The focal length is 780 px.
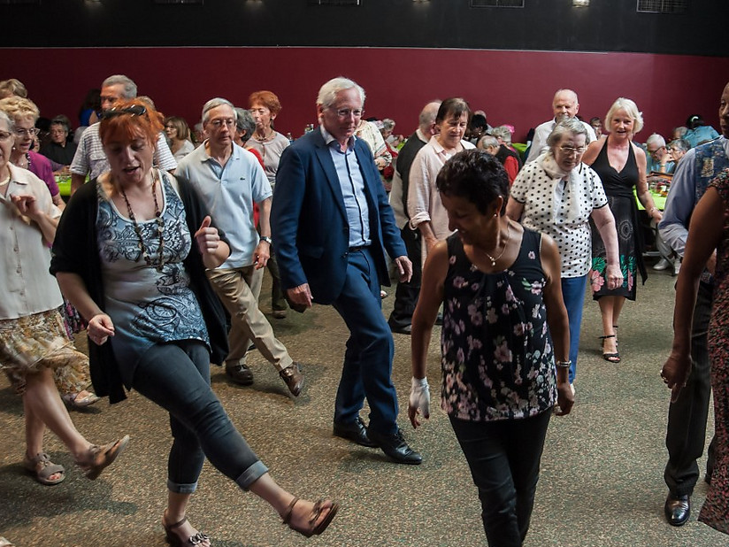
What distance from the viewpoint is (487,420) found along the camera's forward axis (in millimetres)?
2257

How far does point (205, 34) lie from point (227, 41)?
415mm

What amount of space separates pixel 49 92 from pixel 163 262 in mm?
13306

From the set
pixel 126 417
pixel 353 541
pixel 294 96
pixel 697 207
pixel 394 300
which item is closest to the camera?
pixel 697 207

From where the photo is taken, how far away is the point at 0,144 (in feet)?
10.2

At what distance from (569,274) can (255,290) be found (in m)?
1.96

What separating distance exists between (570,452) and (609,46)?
41.3 ft

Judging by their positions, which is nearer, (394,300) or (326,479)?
(326,479)

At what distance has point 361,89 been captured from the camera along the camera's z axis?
3.59m

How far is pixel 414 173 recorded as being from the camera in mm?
4804

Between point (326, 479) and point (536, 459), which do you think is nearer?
point (536, 459)

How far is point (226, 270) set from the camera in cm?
447

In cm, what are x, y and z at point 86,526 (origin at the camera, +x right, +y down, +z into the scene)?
(-109, 99, 305)

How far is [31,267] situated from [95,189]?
944 millimetres

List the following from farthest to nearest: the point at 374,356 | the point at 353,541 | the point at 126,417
the point at 126,417, the point at 374,356, the point at 353,541

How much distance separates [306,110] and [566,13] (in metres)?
5.08

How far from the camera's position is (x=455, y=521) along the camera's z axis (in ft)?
9.93

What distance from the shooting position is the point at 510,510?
2.24 metres

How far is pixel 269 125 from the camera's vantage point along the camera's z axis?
6382mm

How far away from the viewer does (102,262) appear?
2518 mm

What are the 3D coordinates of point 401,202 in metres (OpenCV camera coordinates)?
(0.27, -0.52, 5.77)

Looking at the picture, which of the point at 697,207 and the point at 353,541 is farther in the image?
the point at 353,541

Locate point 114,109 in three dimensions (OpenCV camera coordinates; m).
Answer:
(-0.79, -0.52, 2.49)
